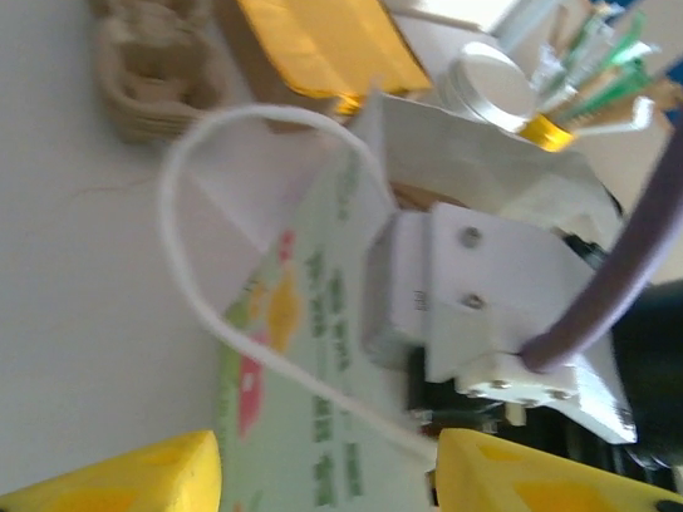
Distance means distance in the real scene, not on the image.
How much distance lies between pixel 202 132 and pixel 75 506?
0.37 m

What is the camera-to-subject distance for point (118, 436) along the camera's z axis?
32.2 cm

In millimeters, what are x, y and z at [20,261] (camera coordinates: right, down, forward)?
(-230, 4, 342)

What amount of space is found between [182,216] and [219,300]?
0.08 m

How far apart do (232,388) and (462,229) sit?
0.799 feet

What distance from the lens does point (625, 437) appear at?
0.14 meters

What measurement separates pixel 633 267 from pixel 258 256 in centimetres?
37.3

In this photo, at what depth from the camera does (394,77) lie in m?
0.57

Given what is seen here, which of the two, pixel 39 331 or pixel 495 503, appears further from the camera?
pixel 39 331

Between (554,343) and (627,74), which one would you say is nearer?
(554,343)

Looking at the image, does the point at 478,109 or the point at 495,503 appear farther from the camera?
the point at 478,109

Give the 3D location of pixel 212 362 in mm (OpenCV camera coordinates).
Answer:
(-100, 82, 377)

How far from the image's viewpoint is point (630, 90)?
1.779 feet

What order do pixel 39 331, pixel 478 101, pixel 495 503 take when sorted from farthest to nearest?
pixel 478 101, pixel 39 331, pixel 495 503

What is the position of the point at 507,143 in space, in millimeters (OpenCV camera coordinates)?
(92, -63, 281)

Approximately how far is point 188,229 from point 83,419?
173 mm

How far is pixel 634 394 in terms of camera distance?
14.6 centimetres

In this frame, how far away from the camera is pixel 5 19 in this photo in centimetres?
42.7

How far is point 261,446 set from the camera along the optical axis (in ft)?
0.83

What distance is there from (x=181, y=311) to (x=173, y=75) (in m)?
0.21

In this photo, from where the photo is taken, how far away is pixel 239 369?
1.073 feet

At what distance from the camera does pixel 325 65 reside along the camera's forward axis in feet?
1.72

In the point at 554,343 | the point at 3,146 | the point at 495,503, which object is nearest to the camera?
the point at 495,503
